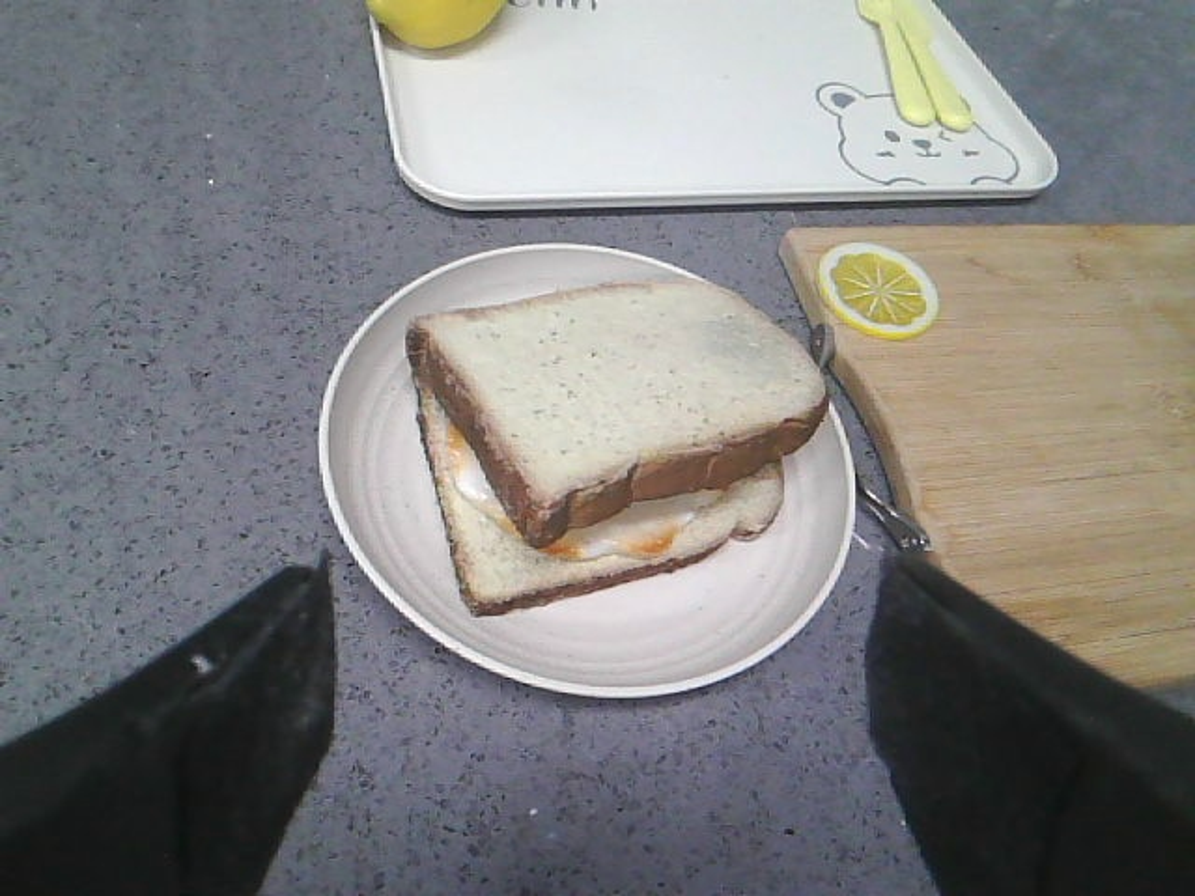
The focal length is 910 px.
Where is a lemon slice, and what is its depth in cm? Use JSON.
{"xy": [878, 290], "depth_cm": 43.0}
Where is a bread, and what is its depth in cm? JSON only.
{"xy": [600, 400], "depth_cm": 31.1}
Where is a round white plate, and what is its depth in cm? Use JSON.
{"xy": [682, 630], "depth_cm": 32.0}
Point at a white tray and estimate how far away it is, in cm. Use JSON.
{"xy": [587, 103], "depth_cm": 50.0}
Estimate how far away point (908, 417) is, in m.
0.387
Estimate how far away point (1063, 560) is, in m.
0.359
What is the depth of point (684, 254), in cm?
44.5
